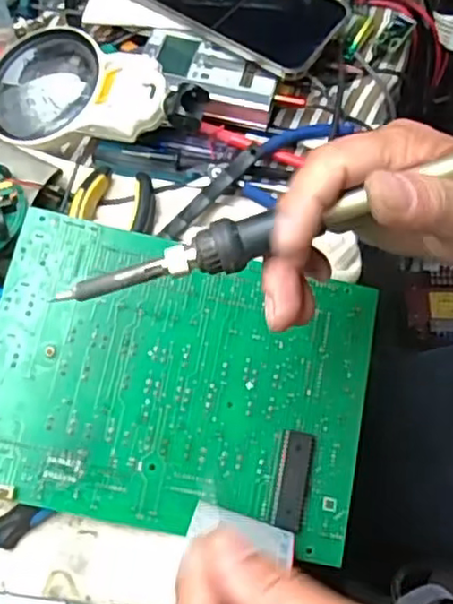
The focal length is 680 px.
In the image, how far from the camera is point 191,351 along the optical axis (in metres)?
0.396

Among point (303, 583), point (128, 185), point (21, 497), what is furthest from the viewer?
point (128, 185)

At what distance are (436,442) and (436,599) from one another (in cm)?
15.7

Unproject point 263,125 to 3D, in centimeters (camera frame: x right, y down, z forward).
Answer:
(2.7, -12.6, 47.8)

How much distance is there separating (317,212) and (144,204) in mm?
200

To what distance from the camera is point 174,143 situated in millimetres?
480

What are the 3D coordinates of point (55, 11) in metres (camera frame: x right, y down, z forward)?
(-0.142, -0.240, 0.539)

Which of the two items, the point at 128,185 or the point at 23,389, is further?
the point at 128,185

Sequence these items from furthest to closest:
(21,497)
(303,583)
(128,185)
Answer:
1. (128,185)
2. (21,497)
3. (303,583)

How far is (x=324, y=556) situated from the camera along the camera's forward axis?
1.268ft

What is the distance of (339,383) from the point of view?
1.329 ft

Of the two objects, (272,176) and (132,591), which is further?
(272,176)

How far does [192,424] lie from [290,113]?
248 mm

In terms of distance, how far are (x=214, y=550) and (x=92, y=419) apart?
0.140 meters

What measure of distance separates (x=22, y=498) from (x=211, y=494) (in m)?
0.101

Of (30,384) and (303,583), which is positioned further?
(30,384)

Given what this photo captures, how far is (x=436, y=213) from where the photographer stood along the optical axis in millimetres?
256

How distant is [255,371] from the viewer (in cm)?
40.0

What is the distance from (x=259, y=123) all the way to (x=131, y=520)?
0.907 ft

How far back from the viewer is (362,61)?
20.01 inches

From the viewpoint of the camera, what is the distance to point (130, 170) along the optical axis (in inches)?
18.60

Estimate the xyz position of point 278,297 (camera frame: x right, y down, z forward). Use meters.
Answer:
(0.022, -0.002, 0.284)

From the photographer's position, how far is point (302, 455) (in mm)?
386
